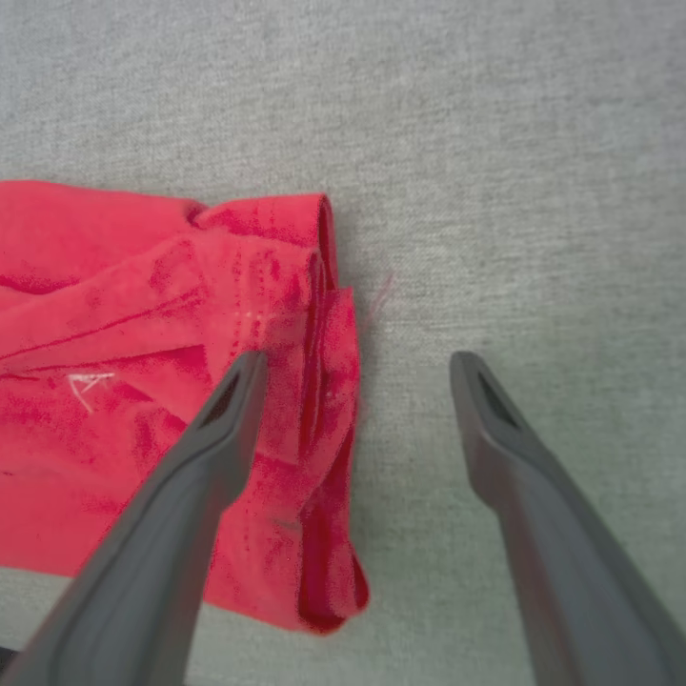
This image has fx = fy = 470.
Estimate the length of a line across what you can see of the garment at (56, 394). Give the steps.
Physical span ≈ 12.1 cm
Opposite edges: (48, 571), (67, 187)
Span in pixels = √((67 − 48)² + (571 − 187)²) = 384 px
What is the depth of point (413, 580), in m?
0.121
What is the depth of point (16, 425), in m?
0.144
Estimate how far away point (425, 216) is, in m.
0.124
